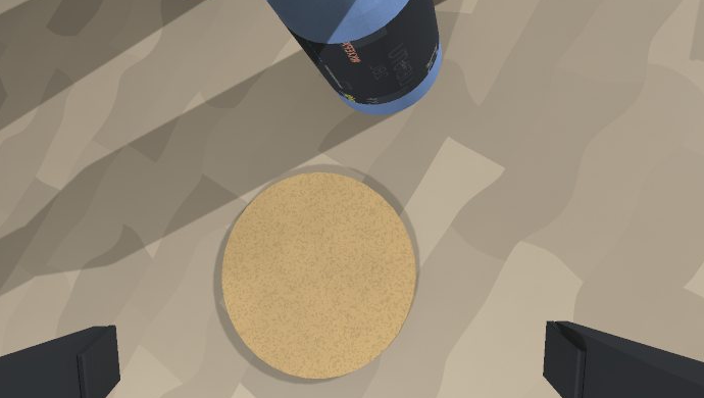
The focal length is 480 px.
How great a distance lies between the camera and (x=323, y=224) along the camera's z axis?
0.763 ft

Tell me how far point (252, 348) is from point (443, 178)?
0.407ft

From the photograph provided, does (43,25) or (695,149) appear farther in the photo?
(43,25)

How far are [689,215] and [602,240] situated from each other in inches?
1.30

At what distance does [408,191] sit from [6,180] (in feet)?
0.852

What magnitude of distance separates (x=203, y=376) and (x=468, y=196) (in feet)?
0.525

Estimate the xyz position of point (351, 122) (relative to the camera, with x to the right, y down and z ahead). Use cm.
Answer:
(0.0, -3.8, 24.2)

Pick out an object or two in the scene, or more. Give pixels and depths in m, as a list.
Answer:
- bottle (360,27): 0.159 m
- coaster (318,275): 0.229 m

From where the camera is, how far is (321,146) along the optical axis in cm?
24.4

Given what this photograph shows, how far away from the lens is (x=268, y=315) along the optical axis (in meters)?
0.232

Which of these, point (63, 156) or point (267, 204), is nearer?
point (267, 204)

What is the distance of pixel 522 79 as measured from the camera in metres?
0.224

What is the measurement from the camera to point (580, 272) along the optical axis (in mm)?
204

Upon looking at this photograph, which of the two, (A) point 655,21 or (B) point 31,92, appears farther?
(B) point 31,92

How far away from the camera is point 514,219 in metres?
0.214

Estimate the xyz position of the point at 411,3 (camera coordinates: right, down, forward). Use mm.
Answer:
(20, -67, 166)

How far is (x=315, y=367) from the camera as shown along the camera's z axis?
0.221m

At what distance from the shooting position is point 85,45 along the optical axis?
299mm
